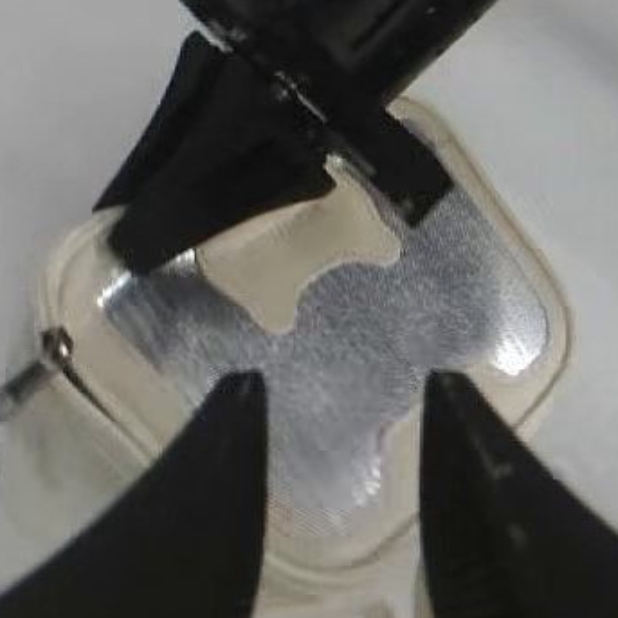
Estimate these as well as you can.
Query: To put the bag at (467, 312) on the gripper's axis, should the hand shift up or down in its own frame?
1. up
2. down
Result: 2
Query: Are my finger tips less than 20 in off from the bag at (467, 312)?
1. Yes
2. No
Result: 1
